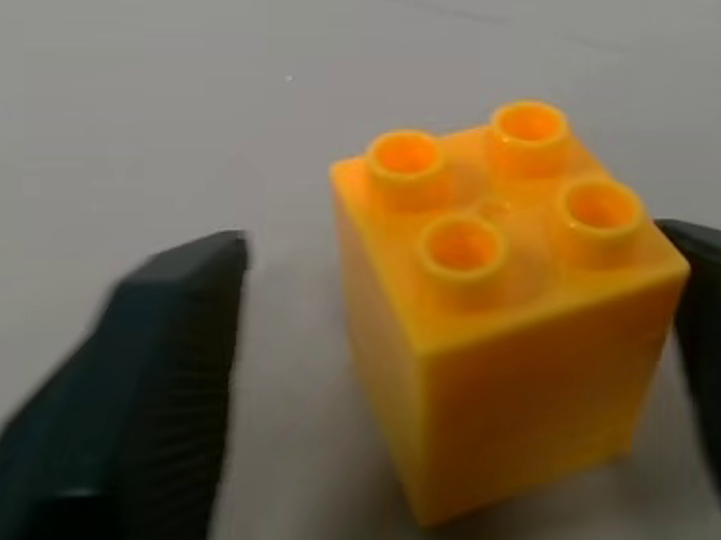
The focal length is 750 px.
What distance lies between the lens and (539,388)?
87 mm

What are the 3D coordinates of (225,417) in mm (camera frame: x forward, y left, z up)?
(92, 16, -18)

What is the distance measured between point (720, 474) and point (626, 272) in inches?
1.08

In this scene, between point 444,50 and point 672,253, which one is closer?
point 672,253

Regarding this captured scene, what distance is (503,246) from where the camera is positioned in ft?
0.262

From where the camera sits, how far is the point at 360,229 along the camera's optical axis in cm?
9.1

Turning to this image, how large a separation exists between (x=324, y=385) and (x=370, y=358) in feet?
0.044

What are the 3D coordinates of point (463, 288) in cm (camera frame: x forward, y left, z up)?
(7.8, -1.1, -0.2)

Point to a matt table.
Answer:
(67, 38)

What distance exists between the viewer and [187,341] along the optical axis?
0.078 meters

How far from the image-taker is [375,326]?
0.094 meters

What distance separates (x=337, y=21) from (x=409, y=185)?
0.121 metres

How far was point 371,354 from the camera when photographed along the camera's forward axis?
101 mm

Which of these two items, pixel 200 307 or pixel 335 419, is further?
pixel 335 419

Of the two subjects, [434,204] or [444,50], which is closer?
[434,204]

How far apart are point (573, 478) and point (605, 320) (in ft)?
0.105

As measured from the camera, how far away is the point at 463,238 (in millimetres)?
84

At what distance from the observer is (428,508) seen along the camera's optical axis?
9.8cm
